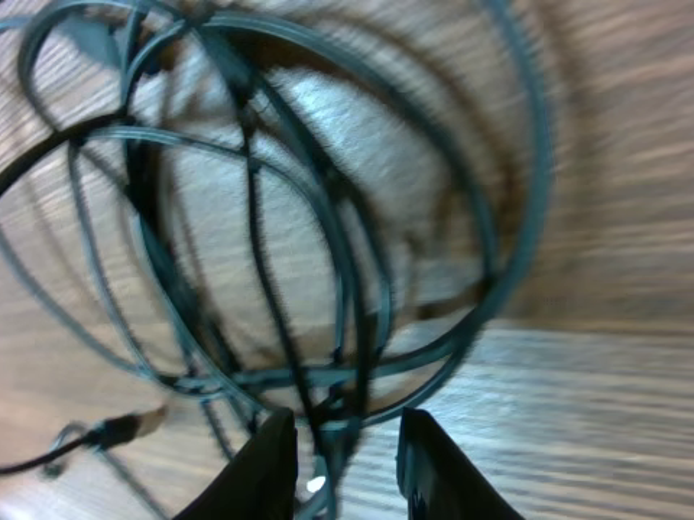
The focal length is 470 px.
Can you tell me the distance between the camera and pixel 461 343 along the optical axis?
0.377 ft

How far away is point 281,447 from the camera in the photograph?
0.251ft

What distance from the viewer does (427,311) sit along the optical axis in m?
0.12

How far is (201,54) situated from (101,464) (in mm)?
253

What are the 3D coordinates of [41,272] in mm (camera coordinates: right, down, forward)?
(-156, 6, 240)

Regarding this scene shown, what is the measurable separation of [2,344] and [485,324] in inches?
12.91

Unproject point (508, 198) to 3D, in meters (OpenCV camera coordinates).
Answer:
(0.034, -0.013, 0.098)

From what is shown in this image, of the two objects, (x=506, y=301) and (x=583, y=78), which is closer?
(x=583, y=78)

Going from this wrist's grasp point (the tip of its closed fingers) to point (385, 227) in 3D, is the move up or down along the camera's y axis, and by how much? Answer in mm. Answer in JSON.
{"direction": "up", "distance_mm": 43}

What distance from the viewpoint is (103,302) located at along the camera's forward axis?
0.21m

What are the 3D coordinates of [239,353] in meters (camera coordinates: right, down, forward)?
(-0.038, 0.033, 0.168)

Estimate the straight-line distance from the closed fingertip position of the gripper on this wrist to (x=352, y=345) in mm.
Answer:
41

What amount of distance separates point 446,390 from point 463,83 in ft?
0.25

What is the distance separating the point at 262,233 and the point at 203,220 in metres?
0.03

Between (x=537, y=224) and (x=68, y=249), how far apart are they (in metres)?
0.20

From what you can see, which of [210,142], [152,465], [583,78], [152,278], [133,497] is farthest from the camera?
[133,497]

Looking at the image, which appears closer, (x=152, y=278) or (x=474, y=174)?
(x=474, y=174)

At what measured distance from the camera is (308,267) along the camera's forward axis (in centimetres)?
13.6

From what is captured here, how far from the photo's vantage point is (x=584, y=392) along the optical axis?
0.10 meters

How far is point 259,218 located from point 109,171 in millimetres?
75

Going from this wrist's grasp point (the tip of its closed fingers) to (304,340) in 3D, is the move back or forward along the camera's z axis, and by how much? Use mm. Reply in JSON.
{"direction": "forward", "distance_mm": 52}

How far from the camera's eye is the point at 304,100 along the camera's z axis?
0.12m

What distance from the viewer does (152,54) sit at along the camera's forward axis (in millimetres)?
142

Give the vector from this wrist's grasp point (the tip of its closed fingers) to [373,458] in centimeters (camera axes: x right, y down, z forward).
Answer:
(0.7, 2.8, 5.2)

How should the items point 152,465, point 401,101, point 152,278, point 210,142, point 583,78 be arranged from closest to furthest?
point 583,78 → point 401,101 → point 210,142 → point 152,278 → point 152,465

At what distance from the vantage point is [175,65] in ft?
0.46
